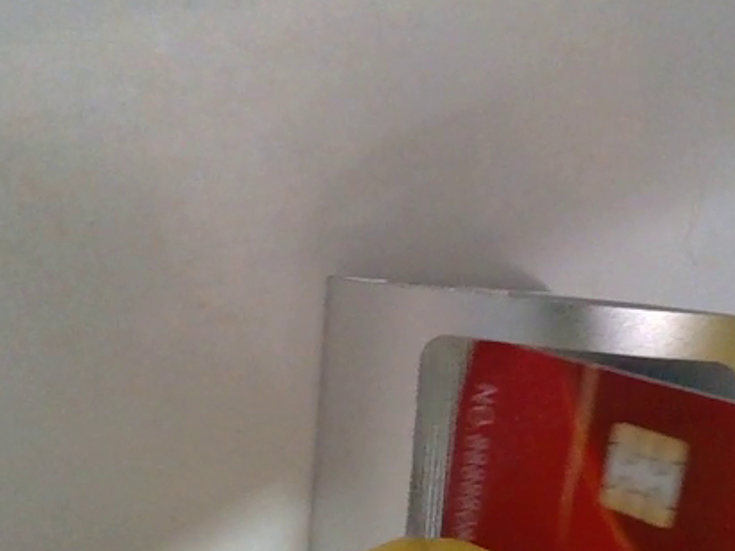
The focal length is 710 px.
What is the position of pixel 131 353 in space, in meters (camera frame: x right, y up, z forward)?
(-0.033, -0.011, 0.100)

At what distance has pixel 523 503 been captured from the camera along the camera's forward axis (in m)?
0.084

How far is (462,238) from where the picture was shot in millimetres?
120

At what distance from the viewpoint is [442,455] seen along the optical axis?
0.089 m

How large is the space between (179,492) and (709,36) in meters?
0.131

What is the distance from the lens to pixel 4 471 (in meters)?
0.095

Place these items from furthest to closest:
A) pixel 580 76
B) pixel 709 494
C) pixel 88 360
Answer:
pixel 580 76, pixel 88 360, pixel 709 494

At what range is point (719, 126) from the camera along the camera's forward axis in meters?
0.143

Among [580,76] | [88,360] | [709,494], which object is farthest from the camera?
[580,76]

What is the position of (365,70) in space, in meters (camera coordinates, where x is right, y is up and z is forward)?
(0.000, 0.032, 0.111)

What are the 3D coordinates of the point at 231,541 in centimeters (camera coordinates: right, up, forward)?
(-2.1, -4.1, 10.7)

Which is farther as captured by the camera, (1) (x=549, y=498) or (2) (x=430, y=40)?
(2) (x=430, y=40)

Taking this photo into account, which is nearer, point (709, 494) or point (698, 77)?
point (709, 494)

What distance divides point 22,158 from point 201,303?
29mm

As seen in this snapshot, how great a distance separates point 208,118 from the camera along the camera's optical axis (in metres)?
0.102

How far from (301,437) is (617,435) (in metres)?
0.051

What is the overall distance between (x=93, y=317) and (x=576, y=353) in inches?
2.57

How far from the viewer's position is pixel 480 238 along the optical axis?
0.121 m

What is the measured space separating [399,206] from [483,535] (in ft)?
0.175

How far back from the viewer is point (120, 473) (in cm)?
10.0

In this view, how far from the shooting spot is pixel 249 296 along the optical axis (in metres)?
0.106

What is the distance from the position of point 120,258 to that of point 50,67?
0.026 metres

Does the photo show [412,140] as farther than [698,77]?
No
